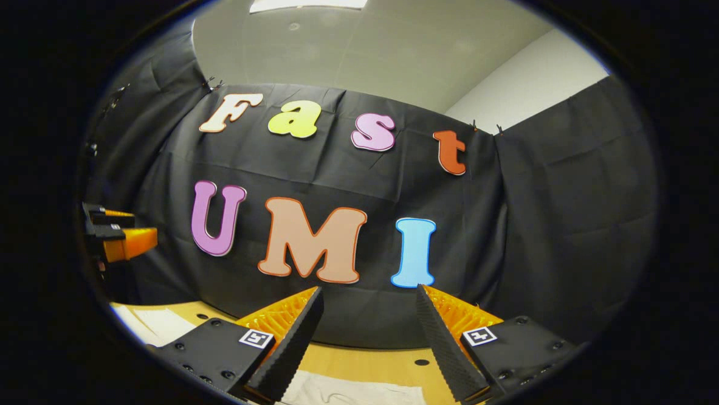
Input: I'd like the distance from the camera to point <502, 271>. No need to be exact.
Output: 73 cm
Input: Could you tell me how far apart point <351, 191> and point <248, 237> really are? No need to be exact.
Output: 43 cm
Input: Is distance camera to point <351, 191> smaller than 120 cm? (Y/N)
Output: Y
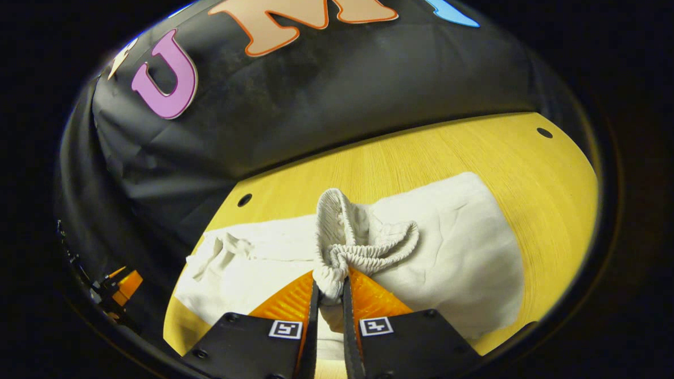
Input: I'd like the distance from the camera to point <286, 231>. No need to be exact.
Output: 30 cm
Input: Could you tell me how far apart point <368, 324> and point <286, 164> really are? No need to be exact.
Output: 54 cm
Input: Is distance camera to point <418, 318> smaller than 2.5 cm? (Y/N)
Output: N
